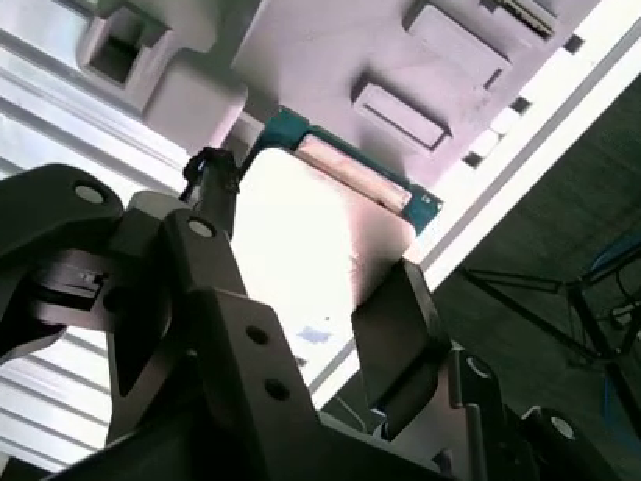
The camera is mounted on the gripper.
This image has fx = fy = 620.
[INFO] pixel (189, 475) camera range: 0.071 m
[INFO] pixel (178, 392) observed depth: 0.092 m
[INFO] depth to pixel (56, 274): 0.101 m
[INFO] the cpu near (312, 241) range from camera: 0.148 m
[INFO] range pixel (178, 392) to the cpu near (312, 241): 0.064 m
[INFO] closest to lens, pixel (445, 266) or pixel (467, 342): pixel (445, 266)
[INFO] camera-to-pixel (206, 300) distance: 0.090 m
